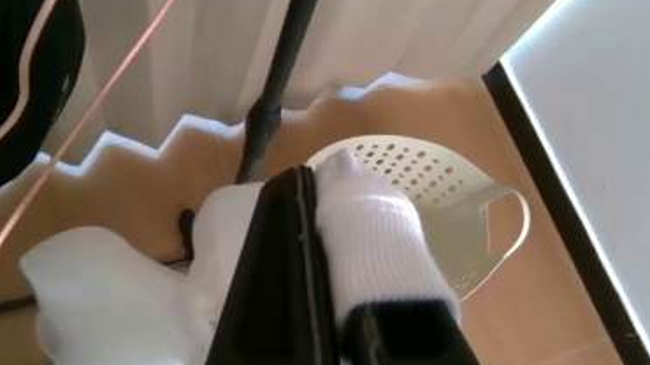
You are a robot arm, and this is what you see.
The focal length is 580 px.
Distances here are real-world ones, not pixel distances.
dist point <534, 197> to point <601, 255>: 0.8 feet
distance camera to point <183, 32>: 3.7 feet
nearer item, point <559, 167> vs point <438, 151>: Point <438, 151>
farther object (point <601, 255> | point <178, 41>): Point <601, 255>
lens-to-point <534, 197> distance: 5.4 feet
